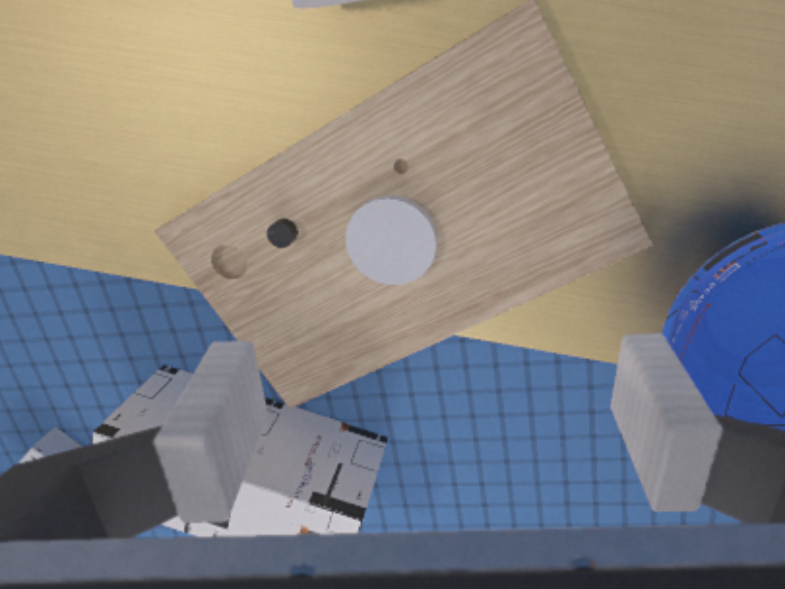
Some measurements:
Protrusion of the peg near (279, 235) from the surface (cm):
0.7cm
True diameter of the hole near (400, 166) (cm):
0.7cm
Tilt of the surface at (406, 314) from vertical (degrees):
90°
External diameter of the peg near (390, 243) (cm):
4.5cm
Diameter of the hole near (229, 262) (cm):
2.0cm
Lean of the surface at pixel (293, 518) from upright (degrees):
90°
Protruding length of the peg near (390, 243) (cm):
0.6cm
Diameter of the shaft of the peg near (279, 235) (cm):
1.3cm
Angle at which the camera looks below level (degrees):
61°
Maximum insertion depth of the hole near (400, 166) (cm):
0.4cm
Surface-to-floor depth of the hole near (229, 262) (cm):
0.6cm
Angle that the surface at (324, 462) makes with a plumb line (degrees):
0°
